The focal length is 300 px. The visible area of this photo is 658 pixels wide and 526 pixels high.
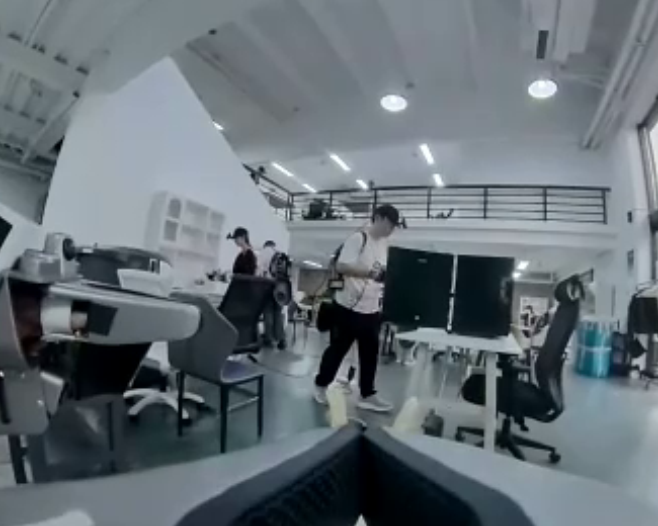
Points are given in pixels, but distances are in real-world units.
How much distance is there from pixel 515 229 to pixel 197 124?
5475 mm

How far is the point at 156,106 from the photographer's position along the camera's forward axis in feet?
10.56

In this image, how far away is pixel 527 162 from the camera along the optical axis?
5301mm

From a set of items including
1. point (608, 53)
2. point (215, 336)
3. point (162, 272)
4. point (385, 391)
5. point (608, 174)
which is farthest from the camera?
point (608, 174)

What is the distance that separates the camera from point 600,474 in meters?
1.06

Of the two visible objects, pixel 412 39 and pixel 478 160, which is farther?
pixel 478 160

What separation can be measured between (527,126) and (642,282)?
3760 millimetres

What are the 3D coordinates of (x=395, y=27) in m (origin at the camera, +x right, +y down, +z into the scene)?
(1.059, -4.110, 4.501)

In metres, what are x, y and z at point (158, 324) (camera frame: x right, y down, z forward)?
(-0.117, 0.041, 0.195)

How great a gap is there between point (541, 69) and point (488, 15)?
4.858 feet

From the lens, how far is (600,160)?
4.52m

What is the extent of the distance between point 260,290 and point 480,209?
17.117 ft

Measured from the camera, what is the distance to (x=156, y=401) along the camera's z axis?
168.3 centimetres

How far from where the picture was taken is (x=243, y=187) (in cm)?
473.0

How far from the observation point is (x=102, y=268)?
1935 mm

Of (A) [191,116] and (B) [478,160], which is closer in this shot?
(A) [191,116]

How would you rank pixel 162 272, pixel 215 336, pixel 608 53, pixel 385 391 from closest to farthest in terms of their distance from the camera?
pixel 215 336 → pixel 162 272 → pixel 385 391 → pixel 608 53

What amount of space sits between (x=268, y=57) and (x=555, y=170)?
6274mm

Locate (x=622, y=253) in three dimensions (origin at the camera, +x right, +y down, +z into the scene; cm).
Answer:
(486.0, -22.3, 376.3)

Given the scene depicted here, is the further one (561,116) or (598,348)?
(561,116)

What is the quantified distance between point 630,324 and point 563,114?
436.3 centimetres

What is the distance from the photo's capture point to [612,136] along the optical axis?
4114mm

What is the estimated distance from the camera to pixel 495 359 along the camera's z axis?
1169mm
